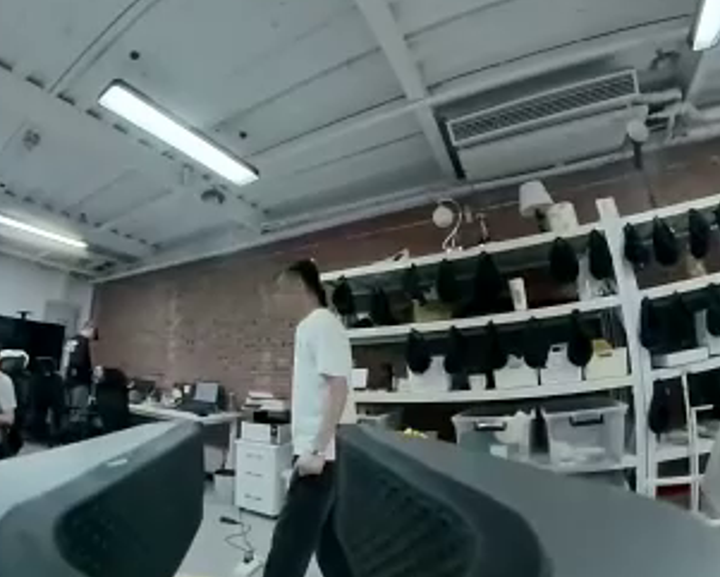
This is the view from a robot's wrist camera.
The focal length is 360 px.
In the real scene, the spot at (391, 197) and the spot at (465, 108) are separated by 106.5 centimeters, point to point.
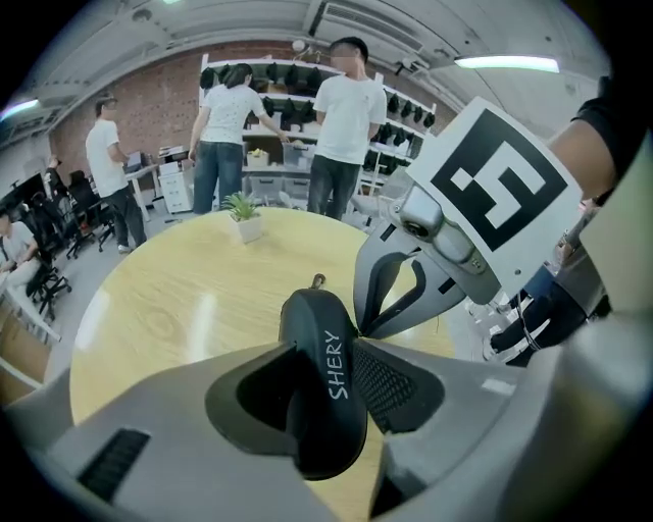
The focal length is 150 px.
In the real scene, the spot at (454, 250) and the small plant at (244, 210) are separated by 28.7 centimeters, point to point.
